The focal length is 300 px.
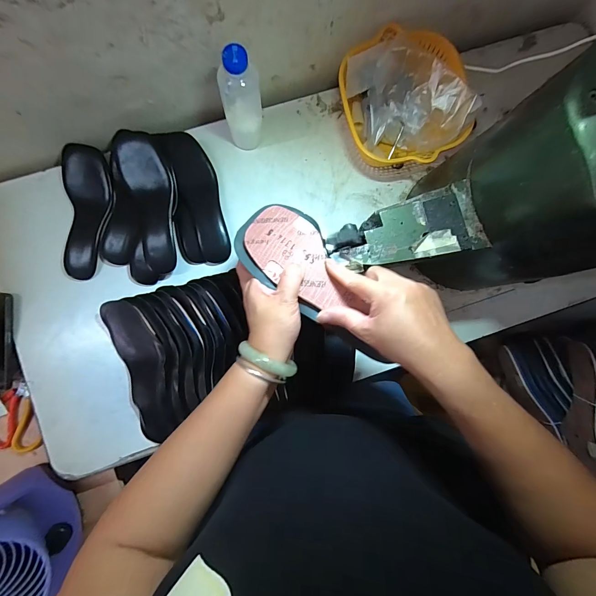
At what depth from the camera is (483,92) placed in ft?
1.846

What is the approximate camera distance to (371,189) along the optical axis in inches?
21.59

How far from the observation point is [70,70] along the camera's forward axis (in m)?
0.395

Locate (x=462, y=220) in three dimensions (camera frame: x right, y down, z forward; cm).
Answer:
(20.0, -9.4, 36.4)

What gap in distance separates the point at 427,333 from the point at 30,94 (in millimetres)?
589

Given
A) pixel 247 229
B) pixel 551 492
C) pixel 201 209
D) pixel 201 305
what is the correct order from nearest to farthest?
pixel 551 492, pixel 247 229, pixel 201 305, pixel 201 209

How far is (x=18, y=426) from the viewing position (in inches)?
21.32

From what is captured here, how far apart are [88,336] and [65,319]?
47 mm

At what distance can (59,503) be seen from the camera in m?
0.523

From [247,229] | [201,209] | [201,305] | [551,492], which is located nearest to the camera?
[551,492]

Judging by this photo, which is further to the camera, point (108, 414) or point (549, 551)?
point (108, 414)

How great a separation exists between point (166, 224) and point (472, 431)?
49.5cm

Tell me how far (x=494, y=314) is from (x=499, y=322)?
0.016m

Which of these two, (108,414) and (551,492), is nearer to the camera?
(551,492)

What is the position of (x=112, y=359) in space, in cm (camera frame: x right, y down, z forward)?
(-31.7, 10.5, 51.3)

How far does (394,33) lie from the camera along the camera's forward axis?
0.474 metres

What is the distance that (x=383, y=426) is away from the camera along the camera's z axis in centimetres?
41.5

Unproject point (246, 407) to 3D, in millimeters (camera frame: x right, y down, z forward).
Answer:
(-53, 113, 309)

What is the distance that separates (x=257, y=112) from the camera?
1.562 feet

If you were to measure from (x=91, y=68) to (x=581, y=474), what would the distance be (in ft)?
2.309

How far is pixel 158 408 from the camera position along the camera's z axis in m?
0.477

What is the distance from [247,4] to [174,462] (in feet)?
1.766
